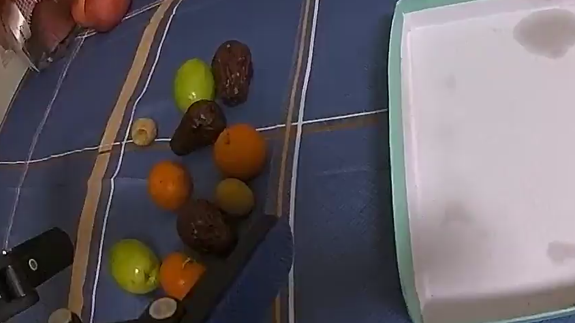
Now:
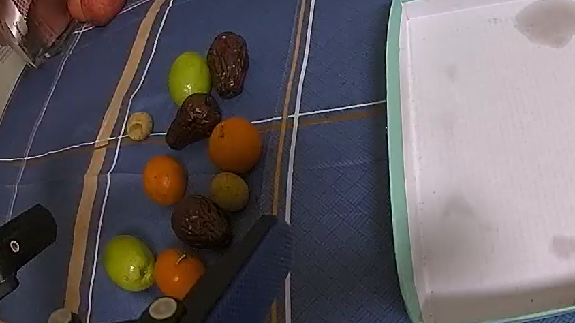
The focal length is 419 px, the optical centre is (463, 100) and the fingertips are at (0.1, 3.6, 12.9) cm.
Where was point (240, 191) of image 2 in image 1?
[245, 197]
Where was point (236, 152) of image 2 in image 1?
[241, 158]
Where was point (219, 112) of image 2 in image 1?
[224, 119]
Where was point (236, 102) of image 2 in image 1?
[240, 110]
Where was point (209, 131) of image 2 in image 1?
[214, 137]
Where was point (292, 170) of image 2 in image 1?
[296, 177]
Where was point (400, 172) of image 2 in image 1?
[402, 179]
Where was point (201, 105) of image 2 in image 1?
[206, 112]
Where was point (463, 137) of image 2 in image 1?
[462, 145]
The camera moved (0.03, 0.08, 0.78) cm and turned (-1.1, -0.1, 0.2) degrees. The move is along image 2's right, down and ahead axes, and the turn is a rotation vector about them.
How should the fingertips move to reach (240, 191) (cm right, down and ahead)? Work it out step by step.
In image 1: (245, 197)
Lens distortion: too large to triangulate
Estimated depth ≈ 23.7 cm
Right of the camera ≈ -14.3 cm
Down from the camera ≈ 5.9 cm
Offset = (right, down, depth) - fingertips = (-14.3, 5.9, 23.7) - (0.1, 3.6, 12.9) = (-14.4, 2.3, 10.8) cm
Between the fingers? no
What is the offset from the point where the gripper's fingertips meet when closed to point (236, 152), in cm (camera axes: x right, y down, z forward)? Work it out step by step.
In image 1: (241, 158)
Lens distortion: too large to triangulate
Estimated depth ≈ 24.5 cm
Right of the camera ≈ -14.9 cm
Down from the camera ≈ 3.4 cm
Offset = (right, down, depth) - fingertips = (-14.9, 3.4, 24.5) - (0.1, 3.6, 12.9) = (-15.0, -0.2, 11.6) cm
Between the fingers? no
